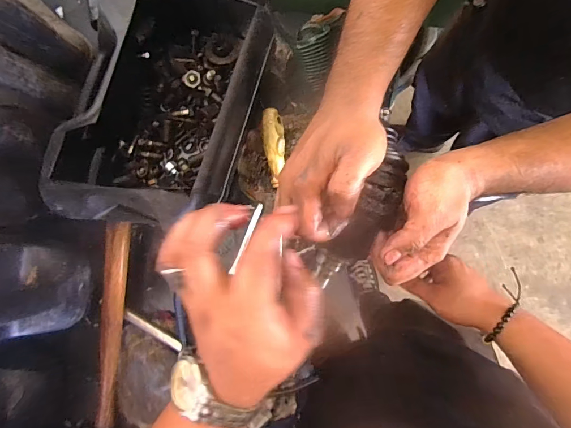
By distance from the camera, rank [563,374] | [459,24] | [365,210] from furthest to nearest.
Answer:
1. [459,24]
2. [563,374]
3. [365,210]

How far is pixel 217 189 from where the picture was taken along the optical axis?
41.8 cm

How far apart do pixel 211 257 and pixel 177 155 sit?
0.35 m

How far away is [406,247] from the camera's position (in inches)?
11.22

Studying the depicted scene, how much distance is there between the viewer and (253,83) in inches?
16.90

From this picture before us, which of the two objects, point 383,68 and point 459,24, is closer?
point 383,68

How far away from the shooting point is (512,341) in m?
0.40

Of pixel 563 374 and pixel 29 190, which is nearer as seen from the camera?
pixel 563 374

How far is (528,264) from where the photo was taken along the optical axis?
4.191 ft

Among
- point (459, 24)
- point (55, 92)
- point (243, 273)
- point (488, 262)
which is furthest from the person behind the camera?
point (488, 262)

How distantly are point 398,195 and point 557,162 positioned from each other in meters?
0.14

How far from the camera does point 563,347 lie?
0.37 meters

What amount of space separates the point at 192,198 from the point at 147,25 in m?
0.29

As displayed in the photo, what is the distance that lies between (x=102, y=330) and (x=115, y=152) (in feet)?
0.84

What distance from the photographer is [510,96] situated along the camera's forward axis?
0.50m

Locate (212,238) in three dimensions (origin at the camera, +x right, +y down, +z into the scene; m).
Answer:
(-0.043, 0.014, 0.199)

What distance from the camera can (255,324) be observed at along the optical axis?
0.681 feet

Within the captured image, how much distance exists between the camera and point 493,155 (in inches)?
11.71

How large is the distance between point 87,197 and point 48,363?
269 mm

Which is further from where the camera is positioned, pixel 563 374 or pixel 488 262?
pixel 488 262

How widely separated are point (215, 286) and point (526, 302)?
4.727 feet

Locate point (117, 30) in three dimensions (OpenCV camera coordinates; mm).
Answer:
(-206, -225, 405)

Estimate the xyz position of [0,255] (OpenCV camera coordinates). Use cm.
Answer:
(-33.0, 4.8, 38.6)
